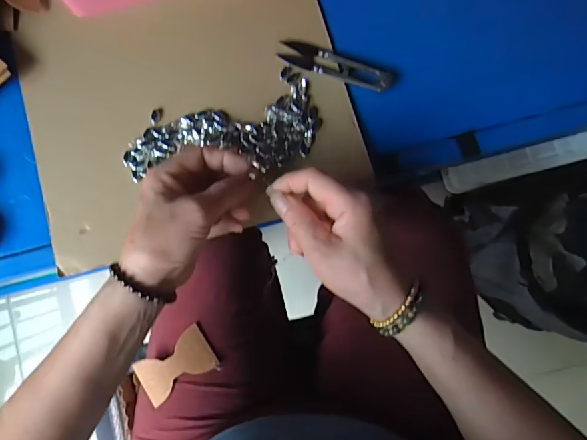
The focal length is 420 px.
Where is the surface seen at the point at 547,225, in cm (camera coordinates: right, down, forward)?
(49.7, 0.5, 91.3)

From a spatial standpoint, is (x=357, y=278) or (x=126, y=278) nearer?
(x=126, y=278)

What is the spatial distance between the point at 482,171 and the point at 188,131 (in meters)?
0.624

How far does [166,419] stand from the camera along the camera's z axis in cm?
42.7

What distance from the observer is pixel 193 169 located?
1.004 ft

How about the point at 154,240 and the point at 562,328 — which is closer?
the point at 154,240

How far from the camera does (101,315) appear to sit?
26.9 cm

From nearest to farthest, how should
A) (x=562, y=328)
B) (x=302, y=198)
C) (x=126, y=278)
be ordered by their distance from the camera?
(x=126, y=278)
(x=302, y=198)
(x=562, y=328)

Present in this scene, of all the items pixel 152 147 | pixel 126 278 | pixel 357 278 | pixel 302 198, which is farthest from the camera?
pixel 152 147

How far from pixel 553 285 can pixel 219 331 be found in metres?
0.659

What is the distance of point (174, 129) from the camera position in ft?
1.209

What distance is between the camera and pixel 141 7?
1.387 ft

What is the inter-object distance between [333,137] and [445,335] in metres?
0.179

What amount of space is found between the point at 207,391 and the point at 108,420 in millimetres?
165

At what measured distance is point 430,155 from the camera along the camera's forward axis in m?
0.394

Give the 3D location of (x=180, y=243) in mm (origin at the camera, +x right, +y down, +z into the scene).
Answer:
(-74, 15, 271)

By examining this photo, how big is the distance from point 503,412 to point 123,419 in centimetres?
40.6

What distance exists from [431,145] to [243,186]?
0.182m

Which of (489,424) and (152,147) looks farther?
(152,147)

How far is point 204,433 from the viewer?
1.406ft

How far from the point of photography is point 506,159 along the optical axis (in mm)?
728

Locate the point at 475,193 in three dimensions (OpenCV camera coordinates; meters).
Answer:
(0.381, -0.061, 0.954)

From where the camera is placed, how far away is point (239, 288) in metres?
0.464
